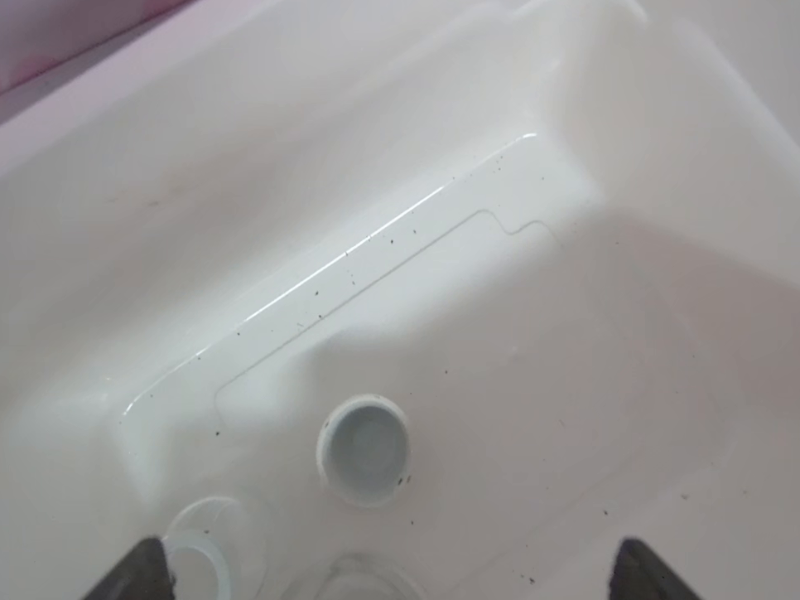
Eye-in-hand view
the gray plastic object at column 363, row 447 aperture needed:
40 millimetres
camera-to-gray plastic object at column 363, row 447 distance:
246 millimetres
